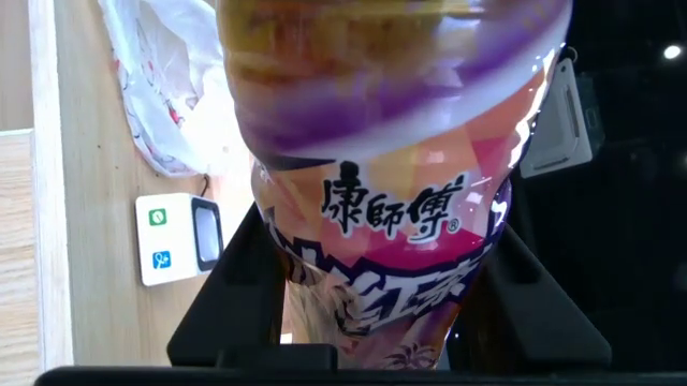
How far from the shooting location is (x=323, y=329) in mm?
93

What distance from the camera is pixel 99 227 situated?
1.028ft

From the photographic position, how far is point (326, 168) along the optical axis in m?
0.07

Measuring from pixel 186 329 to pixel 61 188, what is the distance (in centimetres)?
27.4

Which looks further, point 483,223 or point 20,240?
point 20,240

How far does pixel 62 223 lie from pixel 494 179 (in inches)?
12.36

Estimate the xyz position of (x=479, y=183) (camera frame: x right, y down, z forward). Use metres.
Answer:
(0.026, -0.002, 0.066)

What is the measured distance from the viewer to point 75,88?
1.007 feet

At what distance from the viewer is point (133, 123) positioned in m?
0.39

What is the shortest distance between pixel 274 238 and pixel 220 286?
0.63 inches

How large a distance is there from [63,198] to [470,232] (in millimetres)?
311

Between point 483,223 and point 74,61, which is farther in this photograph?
point 74,61

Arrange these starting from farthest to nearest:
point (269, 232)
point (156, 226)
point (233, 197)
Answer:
point (233, 197) → point (156, 226) → point (269, 232)

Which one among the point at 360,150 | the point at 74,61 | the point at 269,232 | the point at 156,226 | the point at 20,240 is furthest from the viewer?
the point at 156,226

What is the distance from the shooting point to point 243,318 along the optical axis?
0.07 meters

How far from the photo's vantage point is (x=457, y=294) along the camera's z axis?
86 mm

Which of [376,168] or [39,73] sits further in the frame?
[39,73]

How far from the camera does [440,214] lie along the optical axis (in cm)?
6.9

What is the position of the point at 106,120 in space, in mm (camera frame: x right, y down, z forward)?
(-235, -72, 353)

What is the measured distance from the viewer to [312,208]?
2.78 inches

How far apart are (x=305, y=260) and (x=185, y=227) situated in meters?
0.35

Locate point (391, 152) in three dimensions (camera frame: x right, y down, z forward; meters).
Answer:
(0.009, -0.007, 0.061)

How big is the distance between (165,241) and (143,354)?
4.46 inches
